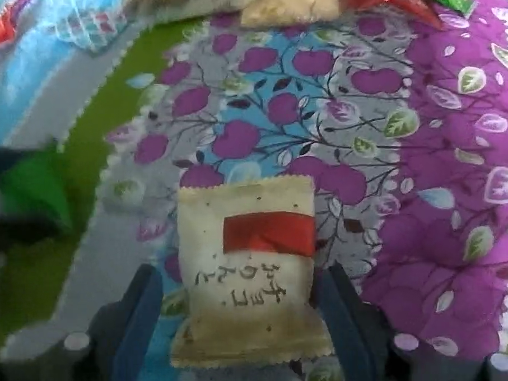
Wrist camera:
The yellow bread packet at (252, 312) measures 5 centimetres across.
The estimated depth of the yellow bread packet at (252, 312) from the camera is 12 centimetres.
